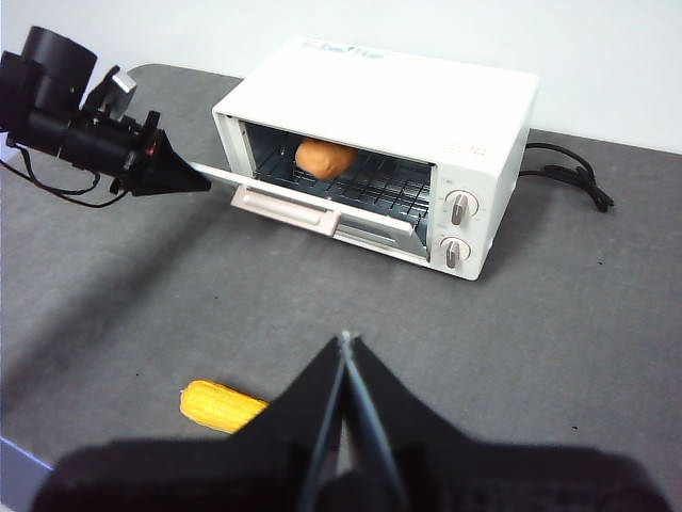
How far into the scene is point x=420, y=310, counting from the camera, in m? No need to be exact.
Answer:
about 0.63 m
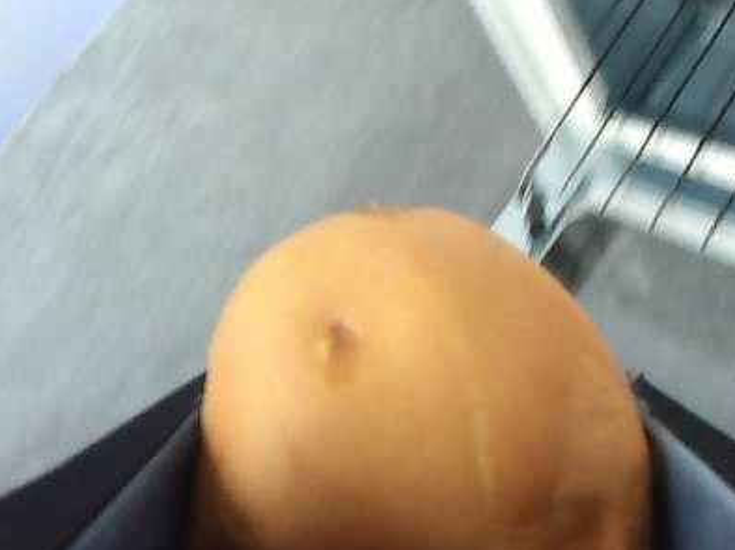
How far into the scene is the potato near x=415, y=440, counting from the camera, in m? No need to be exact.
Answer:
about 0.09 m
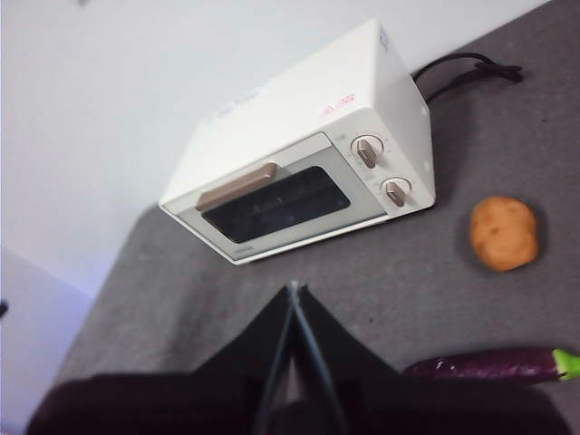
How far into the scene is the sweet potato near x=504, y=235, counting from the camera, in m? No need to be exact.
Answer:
about 0.42 m
